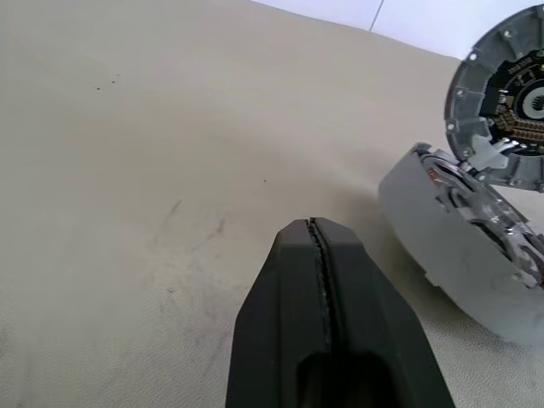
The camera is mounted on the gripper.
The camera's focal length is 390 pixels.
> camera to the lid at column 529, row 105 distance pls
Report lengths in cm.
16.7 centimetres or so.
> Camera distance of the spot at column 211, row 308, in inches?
I'd say 5.1 inches.
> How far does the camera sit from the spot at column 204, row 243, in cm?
It's 14.9 centimetres away.
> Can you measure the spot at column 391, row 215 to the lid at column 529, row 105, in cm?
I get 7.8 centimetres.
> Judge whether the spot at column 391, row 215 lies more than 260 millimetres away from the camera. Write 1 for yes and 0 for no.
0
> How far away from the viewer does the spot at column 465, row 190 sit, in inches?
Looks like 6.6 inches.
